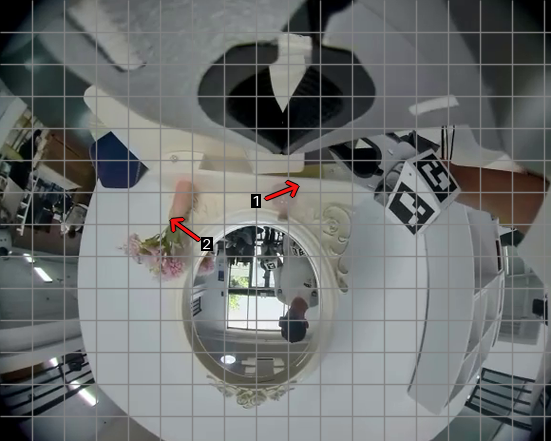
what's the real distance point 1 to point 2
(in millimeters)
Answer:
389
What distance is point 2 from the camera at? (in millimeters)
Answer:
379
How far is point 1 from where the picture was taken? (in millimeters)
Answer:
427
